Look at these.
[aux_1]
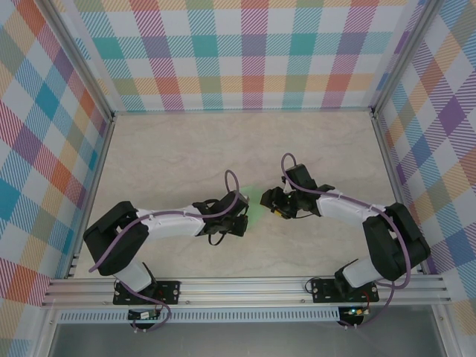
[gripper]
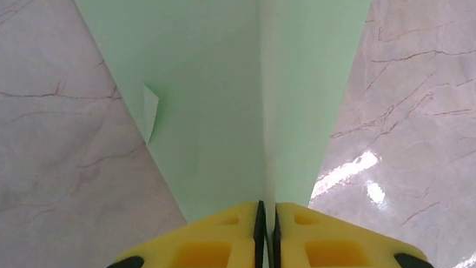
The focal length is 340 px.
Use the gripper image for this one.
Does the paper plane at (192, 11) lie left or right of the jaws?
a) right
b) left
b)
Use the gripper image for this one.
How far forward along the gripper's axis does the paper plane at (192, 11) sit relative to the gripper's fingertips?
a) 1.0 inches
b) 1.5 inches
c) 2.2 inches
b)
